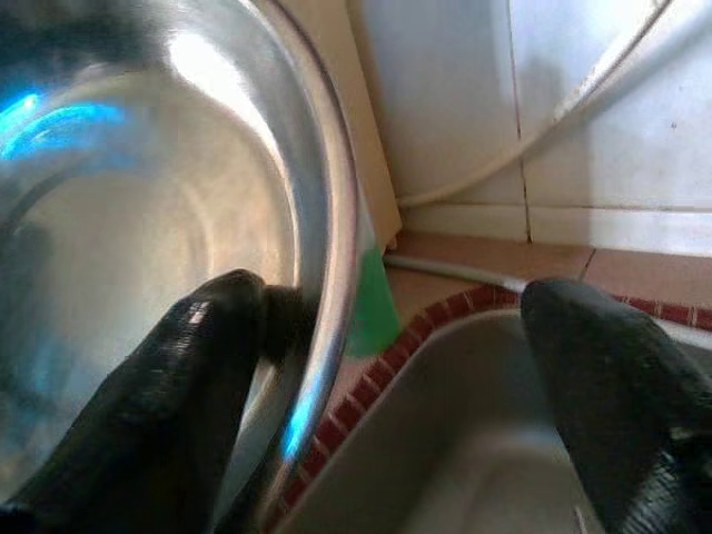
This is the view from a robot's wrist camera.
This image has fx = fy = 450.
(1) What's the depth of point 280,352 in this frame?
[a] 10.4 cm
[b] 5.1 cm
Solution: a
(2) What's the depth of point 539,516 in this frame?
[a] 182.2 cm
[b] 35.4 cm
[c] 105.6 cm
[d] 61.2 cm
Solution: b
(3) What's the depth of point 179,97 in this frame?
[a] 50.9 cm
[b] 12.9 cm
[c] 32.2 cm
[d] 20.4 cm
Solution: b
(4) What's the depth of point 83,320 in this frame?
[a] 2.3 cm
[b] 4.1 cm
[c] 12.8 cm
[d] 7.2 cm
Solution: c
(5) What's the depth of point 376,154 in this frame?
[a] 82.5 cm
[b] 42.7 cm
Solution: b
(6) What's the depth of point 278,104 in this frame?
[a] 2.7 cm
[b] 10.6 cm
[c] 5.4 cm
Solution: b
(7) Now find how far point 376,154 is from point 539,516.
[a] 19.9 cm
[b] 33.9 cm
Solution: b
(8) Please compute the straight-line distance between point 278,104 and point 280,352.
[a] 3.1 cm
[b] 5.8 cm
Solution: b
